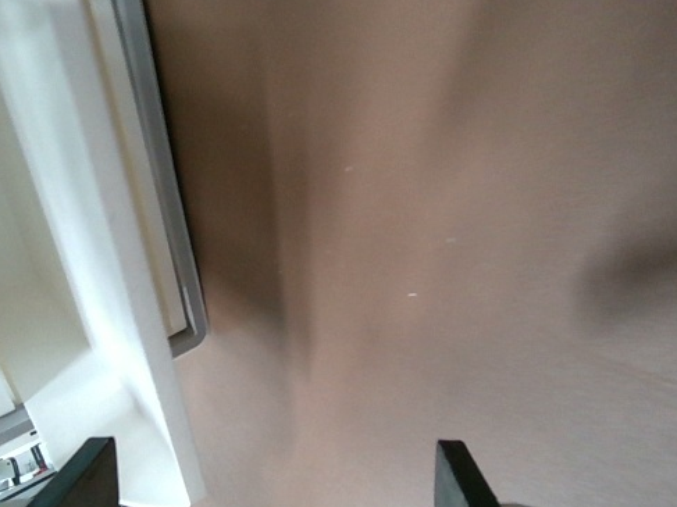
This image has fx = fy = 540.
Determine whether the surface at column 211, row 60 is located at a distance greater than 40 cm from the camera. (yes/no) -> no
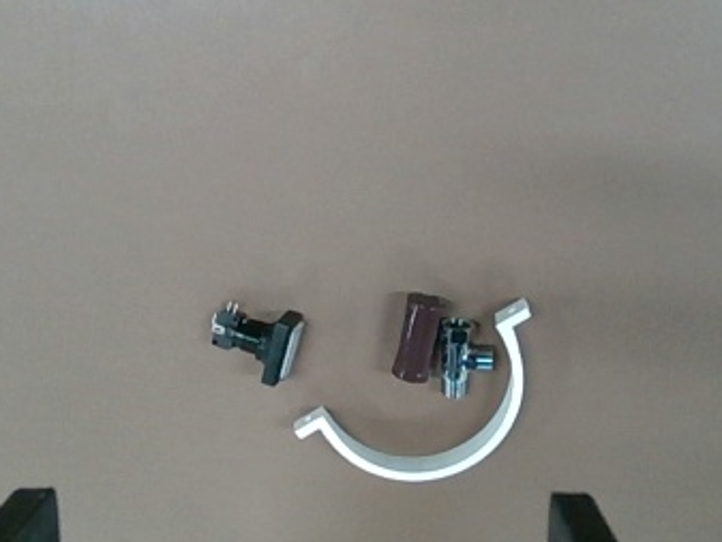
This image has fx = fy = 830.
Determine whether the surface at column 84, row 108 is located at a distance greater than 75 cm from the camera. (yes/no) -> no
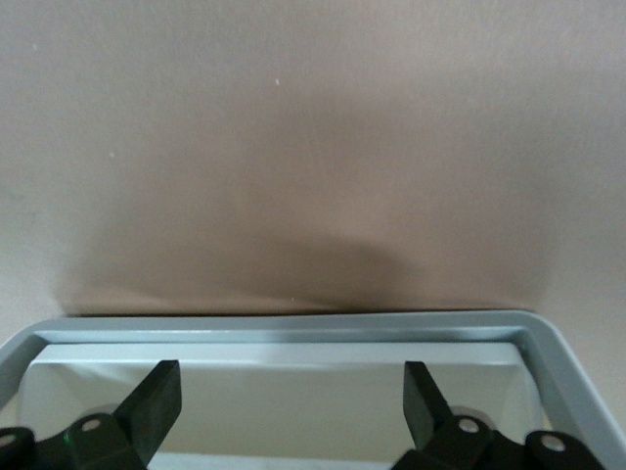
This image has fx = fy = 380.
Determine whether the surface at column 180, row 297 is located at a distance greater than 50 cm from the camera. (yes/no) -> no
